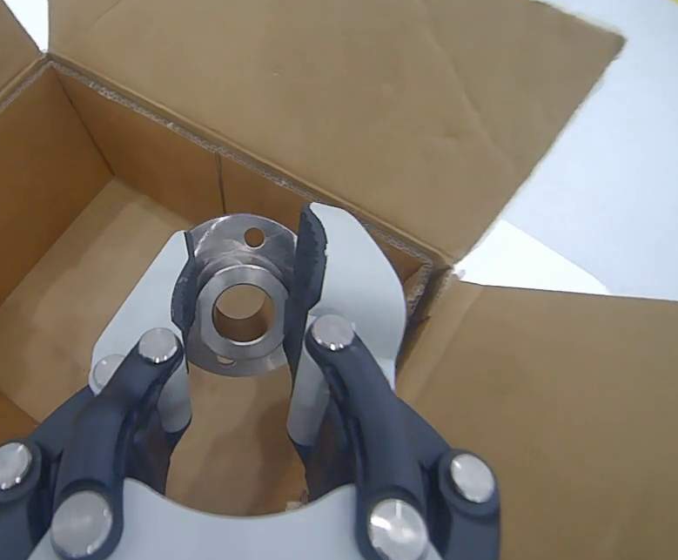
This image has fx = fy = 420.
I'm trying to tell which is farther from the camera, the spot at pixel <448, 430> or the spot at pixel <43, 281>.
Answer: spot at pixel <43, 281>
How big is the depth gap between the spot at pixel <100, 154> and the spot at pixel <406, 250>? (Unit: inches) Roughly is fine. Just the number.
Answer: 4
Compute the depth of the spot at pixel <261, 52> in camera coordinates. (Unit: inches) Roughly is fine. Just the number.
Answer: 8
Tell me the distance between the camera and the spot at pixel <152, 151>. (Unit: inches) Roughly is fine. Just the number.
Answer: 11
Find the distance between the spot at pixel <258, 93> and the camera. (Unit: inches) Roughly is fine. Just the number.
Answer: 9
